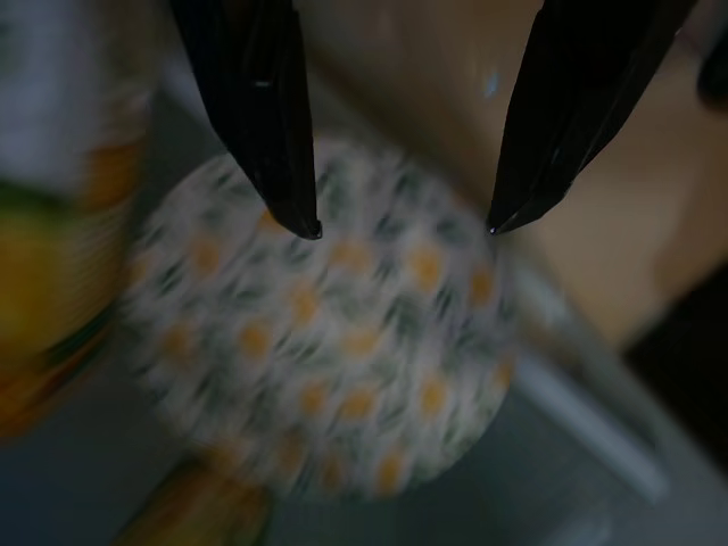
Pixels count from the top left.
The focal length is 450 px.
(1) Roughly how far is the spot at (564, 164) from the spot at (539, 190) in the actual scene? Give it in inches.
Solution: 0.3 inches or so.
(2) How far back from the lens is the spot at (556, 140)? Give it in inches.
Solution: The camera is 3.0 inches from the spot at (556, 140).
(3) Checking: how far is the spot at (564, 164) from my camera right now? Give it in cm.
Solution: 8.1 centimetres.
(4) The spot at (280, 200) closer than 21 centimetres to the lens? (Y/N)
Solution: Y
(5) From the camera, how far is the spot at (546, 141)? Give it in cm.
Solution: I'd estimate 8.0 centimetres.
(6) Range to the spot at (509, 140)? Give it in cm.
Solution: 9.6 centimetres or so.
